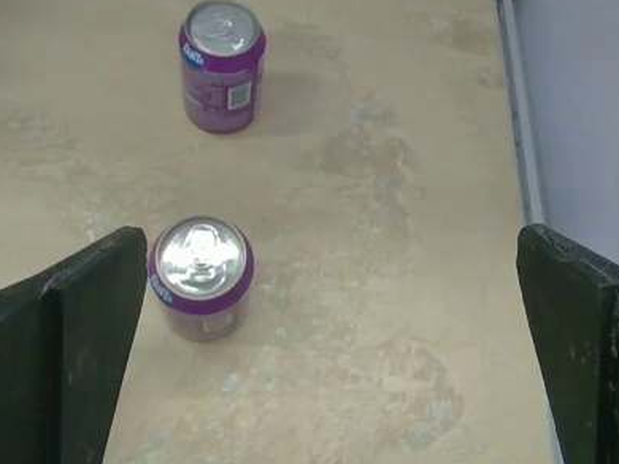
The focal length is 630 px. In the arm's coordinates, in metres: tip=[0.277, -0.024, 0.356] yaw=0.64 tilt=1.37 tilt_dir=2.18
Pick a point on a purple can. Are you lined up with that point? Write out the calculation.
Purple can: pixel (221, 38)
Where the gripper would land if lowered straight down: (262, 409)
Offset right in the picture ≈ -0.047 m
Offset up in the picture ≈ 0.238 m
Picture right, in the arm's axes = (cos(yaw), sin(yaw)) = (cos(0.64), sin(0.64)) = (0.802, 0.597)
Picture up, in the arm's axes = (-sin(yaw), cos(yaw)) = (-0.597, 0.802)
Move = offset right * picture right + offset up * picture up = -0.047 * (0.802, 0.597) + 0.238 * (-0.597, 0.802) = (-0.180, 0.163) m
Goal = tip + move = (0.277, -0.024) + (-0.180, 0.163) = (0.097, 0.139) m
Distance to move = sqrt((-0.180)^2 + 0.163^2) = 0.243 m
Lined up (within 0.02 m)? 0.243 >= 0.02, so no
